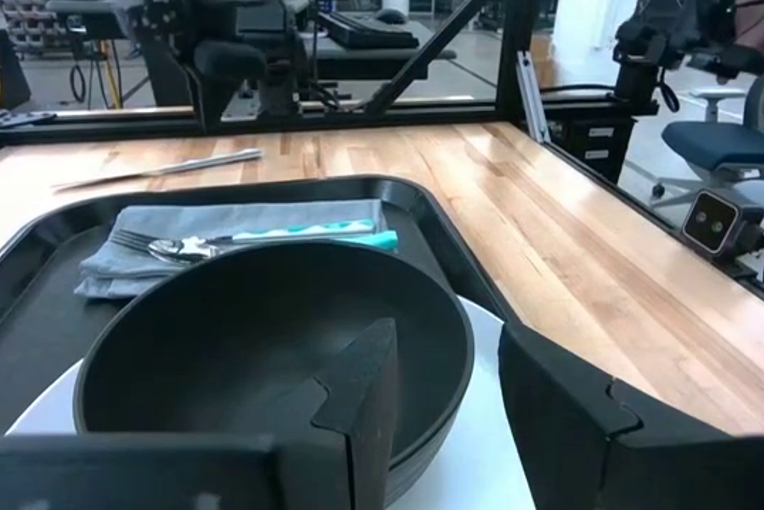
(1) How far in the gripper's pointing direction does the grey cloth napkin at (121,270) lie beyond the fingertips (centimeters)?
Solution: 22.1 cm
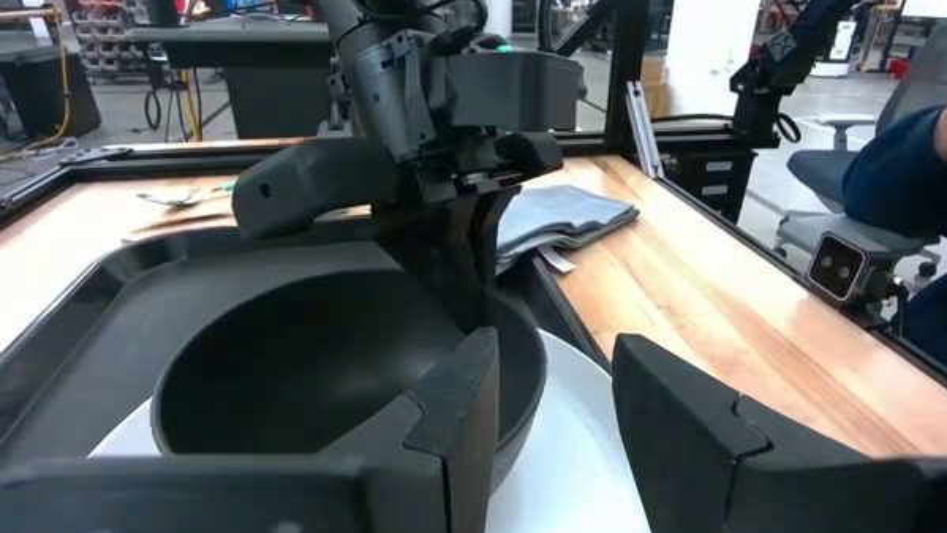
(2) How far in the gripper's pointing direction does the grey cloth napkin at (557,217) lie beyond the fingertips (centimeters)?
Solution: 38.4 cm
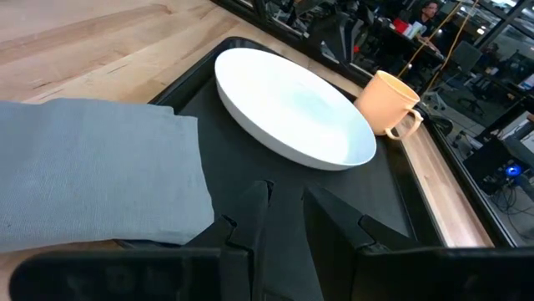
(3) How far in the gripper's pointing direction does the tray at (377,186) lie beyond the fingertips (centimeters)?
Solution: 23.3 cm
